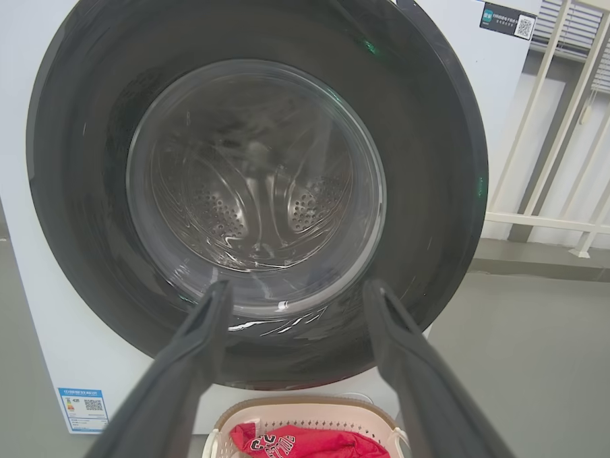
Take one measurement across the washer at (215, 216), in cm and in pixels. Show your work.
Actual size ≈ 53.9 cm
Edges: (7, 216), (482, 216)
Size in pixels = 482 − 7 = 475 px
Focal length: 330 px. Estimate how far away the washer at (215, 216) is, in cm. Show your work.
Distance = focal length × actual size ÷ size in pixels = 330 × 53.9 ÷ 475 = 37.4 cm
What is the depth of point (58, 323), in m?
0.45
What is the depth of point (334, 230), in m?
0.45
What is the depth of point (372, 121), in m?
0.36
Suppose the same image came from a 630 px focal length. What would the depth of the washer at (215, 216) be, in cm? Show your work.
Distance = focal length × actual size ÷ size in pixels = 630 × 53.9 ÷ 475 = 71.5 cm
